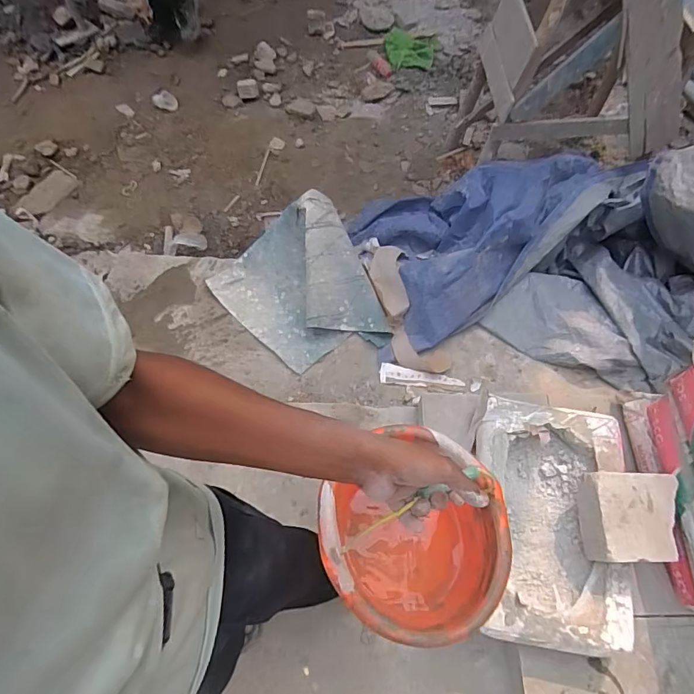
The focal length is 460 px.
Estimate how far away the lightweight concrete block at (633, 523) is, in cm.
112.0
